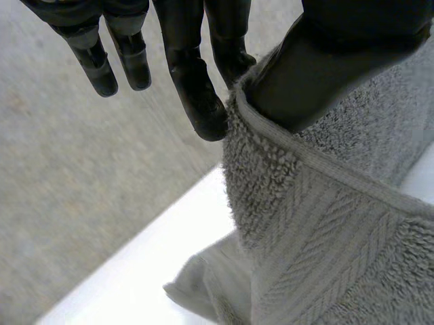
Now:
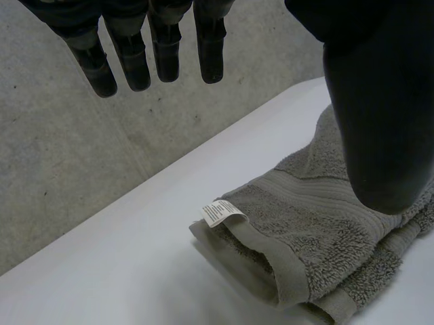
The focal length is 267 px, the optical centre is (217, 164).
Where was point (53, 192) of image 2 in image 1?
[128, 195]
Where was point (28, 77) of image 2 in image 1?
[99, 100]
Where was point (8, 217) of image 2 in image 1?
[97, 219]
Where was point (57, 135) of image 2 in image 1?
[125, 146]
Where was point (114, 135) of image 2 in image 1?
[171, 140]
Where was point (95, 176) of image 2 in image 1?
[159, 178]
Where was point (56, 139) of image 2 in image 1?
[125, 149]
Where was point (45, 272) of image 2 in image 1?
[137, 262]
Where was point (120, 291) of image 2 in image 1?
hidden
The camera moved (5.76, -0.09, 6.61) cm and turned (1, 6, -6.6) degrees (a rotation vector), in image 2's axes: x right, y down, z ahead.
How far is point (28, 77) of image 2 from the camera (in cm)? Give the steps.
Same point in image 1: (99, 100)
Lens distortion: small
Without the rotation = (99, 100) rotated by (-1, -6, 6.6) degrees = (73, 86)
Shift in x = 73 - 28 = 45 px
Pixels from centre = 73 - 217 = -144 px
Depth = (focal length * move right - pixels from centre * move ahead) / shift = (267 * 5.76 - (-144) * 6.61) / 45 = (1537.92 - (-951.84)) / 45 = 2489.76 / 45 = 55.3 cm
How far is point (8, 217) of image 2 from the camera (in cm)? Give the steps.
Same point in image 1: (97, 219)
Lens distortion: small
Without the rotation = (97, 219) rotated by (-1, -6, 6.6) degrees = (55, 210)
Shift in x = 55 - 8 = 47 px
Pixels from centre = 55 - 217 = -162 px
Depth = (focal length * move right - pixels from centre * move ahead) / shift = (267 * 5.76 - (-162) * 6.61) / 47 = (1537.92 - (-1070.82)) / 47 = 2608.74 / 47 = 55.5 cm
